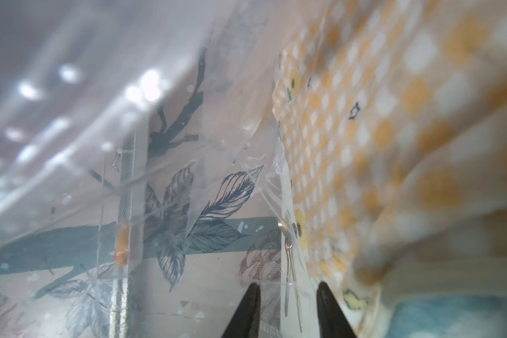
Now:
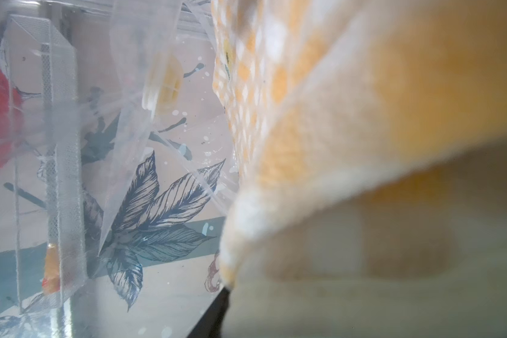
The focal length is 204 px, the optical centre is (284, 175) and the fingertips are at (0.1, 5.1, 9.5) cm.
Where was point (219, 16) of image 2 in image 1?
[290, 50]
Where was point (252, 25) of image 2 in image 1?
[329, 67]
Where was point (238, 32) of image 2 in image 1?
[316, 71]
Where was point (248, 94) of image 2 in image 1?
[317, 119]
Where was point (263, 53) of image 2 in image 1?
[344, 94]
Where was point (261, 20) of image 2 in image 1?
[342, 67]
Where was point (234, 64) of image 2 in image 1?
[300, 91]
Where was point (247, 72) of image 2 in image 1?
[318, 101]
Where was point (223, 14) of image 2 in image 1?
[295, 50]
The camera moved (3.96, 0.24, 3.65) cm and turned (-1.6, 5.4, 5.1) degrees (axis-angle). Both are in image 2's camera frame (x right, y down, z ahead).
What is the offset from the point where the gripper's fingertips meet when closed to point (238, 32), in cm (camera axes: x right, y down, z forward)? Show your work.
In image 1: (316, 71)
Lens distortion: small
Without the rotation = (316, 71) rotated by (1.6, -5.4, -5.1) degrees = (287, 63)
Disparity in x = 287 - 238 = 49 px
Pixels from centre = 287 - 284 = 3 px
Depth = (focal length * move right - pixels from centre * move ahead) / disparity = (204 * 3.96 - 3 * 3.65) / 49 = (807.84 - 10.95) / 49 = 796.89 / 49 = 16.3 cm
Right of the camera ≈ -3.7 cm
Down from the camera ≈ -10.7 cm
From the fingertips = (right, down, depth) - fingertips = (-3.7, -10.7, 16.3) - (0.1, 5.1, 9.5) = (-3.8, -15.8, 6.8) cm
Between the fingers? no
